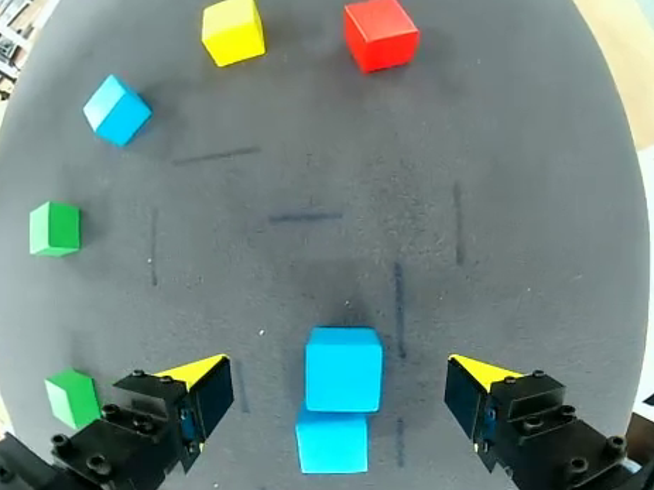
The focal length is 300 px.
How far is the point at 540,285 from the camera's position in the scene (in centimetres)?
13.3

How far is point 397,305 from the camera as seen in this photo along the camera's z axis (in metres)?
0.14

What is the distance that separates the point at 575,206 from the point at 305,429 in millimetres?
191

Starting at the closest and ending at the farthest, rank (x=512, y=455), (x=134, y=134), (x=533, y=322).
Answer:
(x=512, y=455)
(x=533, y=322)
(x=134, y=134)

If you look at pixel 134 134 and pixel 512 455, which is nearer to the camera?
pixel 512 455

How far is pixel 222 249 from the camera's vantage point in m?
0.14

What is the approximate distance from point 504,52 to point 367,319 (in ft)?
0.63

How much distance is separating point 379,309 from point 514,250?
7.9 centimetres

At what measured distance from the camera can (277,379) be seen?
0.14 meters

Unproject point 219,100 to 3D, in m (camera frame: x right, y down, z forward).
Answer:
(-0.063, -0.083, 0.151)

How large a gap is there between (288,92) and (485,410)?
6.61 inches

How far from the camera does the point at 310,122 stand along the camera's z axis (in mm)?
146

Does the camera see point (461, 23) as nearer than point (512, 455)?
No

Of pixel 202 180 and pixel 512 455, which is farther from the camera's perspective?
pixel 202 180

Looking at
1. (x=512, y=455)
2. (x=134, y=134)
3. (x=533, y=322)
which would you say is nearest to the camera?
(x=512, y=455)

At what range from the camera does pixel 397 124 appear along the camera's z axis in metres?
0.14

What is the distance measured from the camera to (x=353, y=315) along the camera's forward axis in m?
0.14

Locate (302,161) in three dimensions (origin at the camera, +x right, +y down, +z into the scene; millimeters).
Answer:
(-12, -42, 145)

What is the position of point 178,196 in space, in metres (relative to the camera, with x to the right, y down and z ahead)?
(-0.082, -0.027, 0.149)

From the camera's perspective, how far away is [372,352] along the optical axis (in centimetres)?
10.8

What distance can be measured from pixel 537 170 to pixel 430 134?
0.07 metres

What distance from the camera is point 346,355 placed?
0.357ft

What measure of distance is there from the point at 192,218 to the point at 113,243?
62 mm
